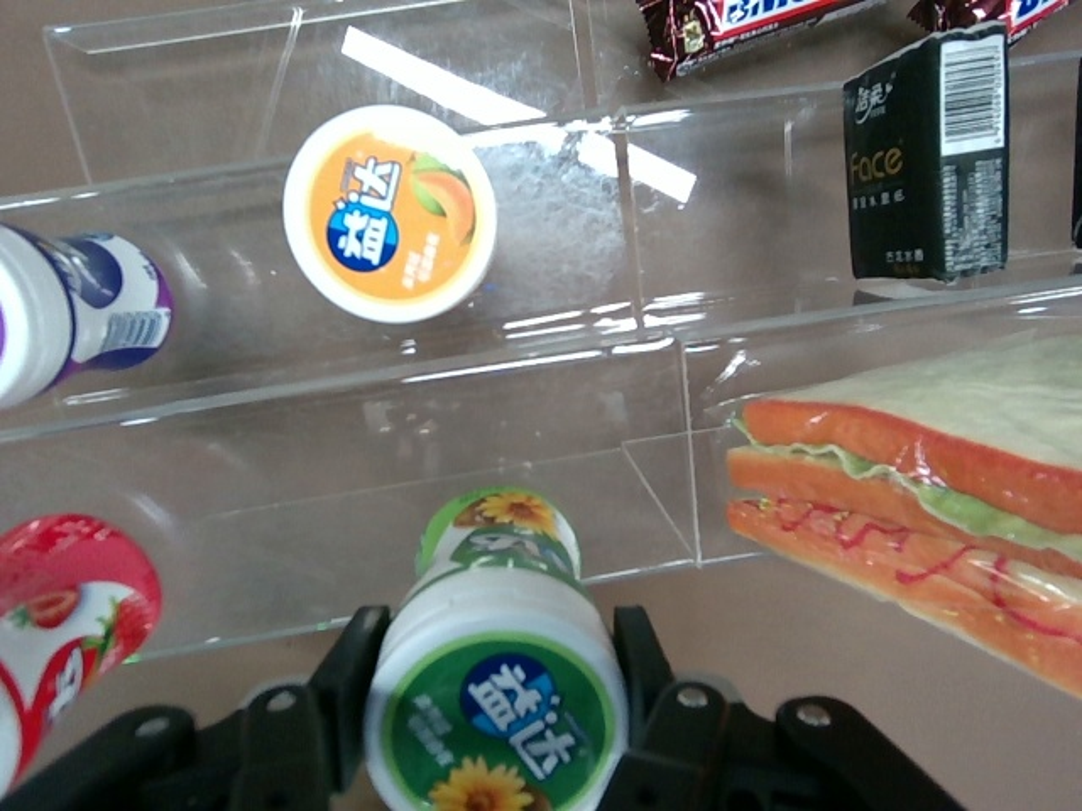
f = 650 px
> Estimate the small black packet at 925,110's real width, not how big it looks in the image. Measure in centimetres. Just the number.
5.2
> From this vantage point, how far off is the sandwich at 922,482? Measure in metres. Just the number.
0.147
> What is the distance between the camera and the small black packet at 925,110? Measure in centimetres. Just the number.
20.1
